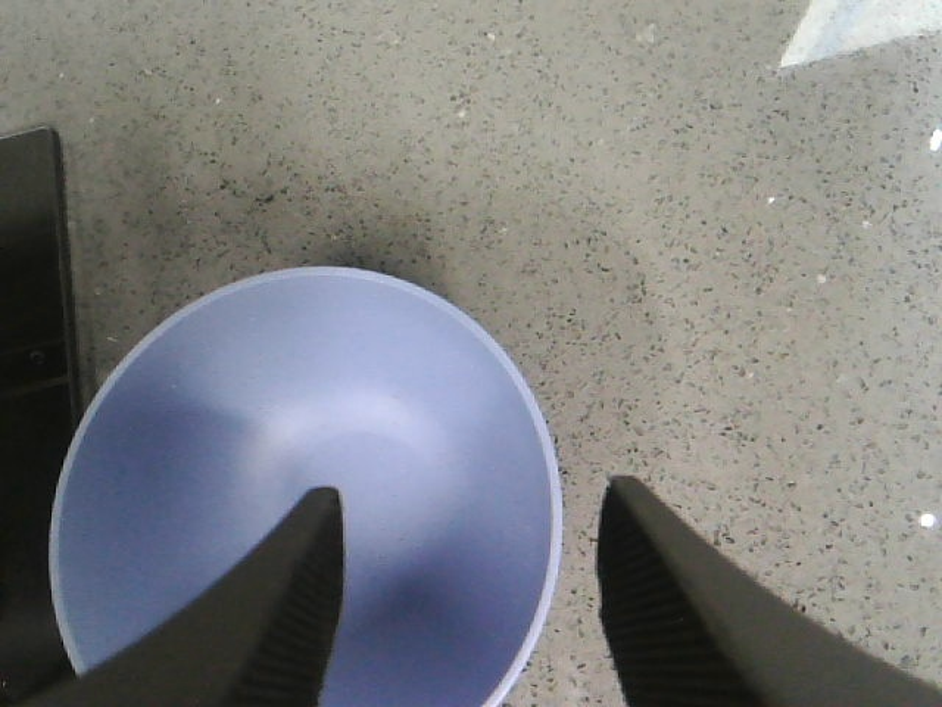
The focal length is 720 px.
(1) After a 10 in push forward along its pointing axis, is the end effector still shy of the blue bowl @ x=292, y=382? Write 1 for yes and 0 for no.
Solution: 0
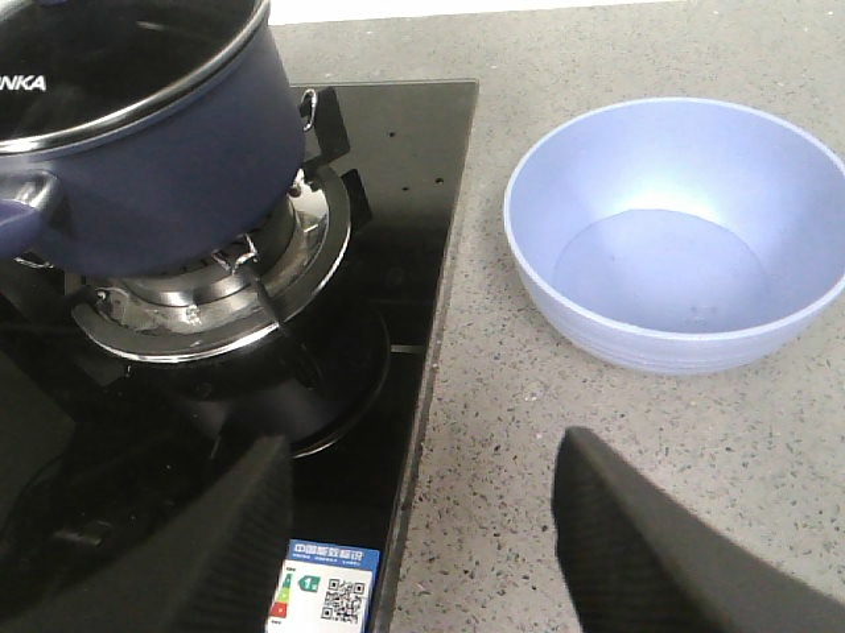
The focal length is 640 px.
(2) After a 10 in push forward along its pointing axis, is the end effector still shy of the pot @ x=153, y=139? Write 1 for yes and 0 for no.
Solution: 0
